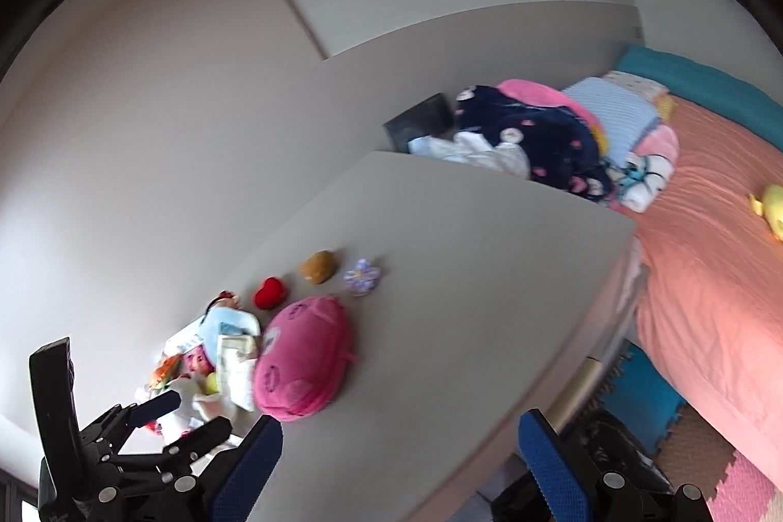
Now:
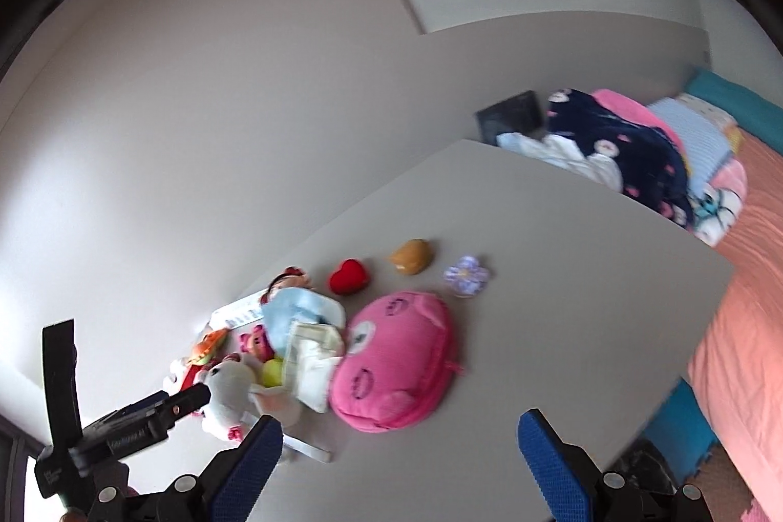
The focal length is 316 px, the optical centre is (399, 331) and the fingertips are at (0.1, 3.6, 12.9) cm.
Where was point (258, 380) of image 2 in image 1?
[203, 391]
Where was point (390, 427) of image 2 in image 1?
[302, 414]
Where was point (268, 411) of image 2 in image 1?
[211, 414]
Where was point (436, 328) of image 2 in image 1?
[329, 324]
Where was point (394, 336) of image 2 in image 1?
[293, 336]
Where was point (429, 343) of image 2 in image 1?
[323, 338]
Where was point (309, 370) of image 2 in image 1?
[235, 374]
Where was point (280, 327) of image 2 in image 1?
[213, 342]
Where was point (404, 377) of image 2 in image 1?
[302, 368]
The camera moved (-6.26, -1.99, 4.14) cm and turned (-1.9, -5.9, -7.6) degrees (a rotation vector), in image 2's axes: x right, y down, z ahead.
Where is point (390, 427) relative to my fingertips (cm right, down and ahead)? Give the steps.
Same point in image 1: (302, 414)
Lens distortion: too large to triangulate
Depth by eye ≈ 24.1 cm
Right of the camera ≈ -0.7 cm
Down from the camera ≈ 7.6 cm
Offset = (right, down, depth) − fingertips = (-0.7, 7.6, 24.1) − (0.1, 3.6, 12.9) = (-0.8, 4.0, 11.2) cm
Would closing now pinch that exact spot? no
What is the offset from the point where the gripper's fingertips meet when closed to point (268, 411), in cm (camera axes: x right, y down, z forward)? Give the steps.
Same point in image 1: (211, 414)
Lens distortion: too large to triangulate
Depth by eye ≈ 27.4 cm
Right of the camera ≈ -12.4 cm
Down from the camera ≈ 7.6 cm
Offset = (right, down, depth) − fingertips = (-12.4, 7.6, 27.4) − (0.1, 3.6, 12.9) = (-12.5, 4.0, 14.5) cm
Would closing now pinch that exact spot? no
